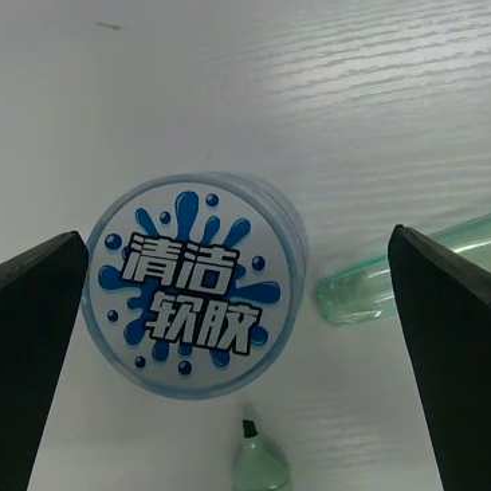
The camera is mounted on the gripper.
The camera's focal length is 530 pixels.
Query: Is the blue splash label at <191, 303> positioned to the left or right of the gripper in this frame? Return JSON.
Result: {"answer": "left"}
